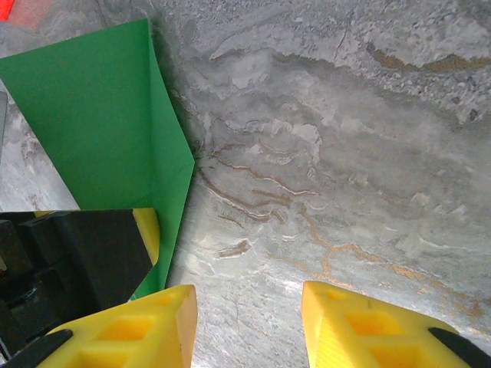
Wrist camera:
**How far left/right must the TCP travel to sit in line with the green wing at 100,123? Spell it out.**
Left nine centimetres.

**tcp to the green wing at 100,123 along the approach axis, how far
Spell it out.**
Eleven centimetres.

**In the end effector's frame, where vertically is the green wing at 100,123 compared with the gripper's line of pointing? Spell it out.**
Up three centimetres.

